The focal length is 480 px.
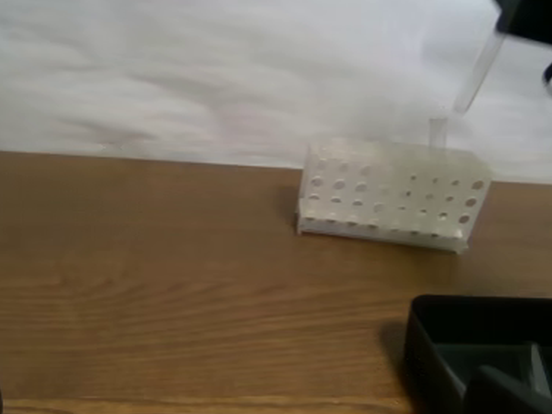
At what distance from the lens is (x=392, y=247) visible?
51.4 cm

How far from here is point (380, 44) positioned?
1.959 ft

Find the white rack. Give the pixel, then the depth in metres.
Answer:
(391, 194), 0.499 metres

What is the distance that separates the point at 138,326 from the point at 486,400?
12.00 inches

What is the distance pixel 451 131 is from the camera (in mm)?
667

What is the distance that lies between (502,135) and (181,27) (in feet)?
1.49

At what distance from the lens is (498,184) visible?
28.11 inches

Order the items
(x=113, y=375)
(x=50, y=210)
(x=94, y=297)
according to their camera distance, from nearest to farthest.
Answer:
(x=113, y=375) → (x=94, y=297) → (x=50, y=210)

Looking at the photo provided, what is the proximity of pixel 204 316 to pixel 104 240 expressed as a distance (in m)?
0.14

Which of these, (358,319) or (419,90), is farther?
(419,90)

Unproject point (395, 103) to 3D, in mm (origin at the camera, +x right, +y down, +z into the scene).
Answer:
(152, -133, 636)

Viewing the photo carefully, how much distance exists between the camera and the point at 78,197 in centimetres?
50.9

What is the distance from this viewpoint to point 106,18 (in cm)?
53.1

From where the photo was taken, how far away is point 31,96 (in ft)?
1.84

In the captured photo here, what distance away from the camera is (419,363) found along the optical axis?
341mm

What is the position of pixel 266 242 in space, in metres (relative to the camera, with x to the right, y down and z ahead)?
(-0.011, 0.037, 0.483)

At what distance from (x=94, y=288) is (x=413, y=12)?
0.48 meters

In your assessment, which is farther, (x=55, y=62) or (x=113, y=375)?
(x=55, y=62)
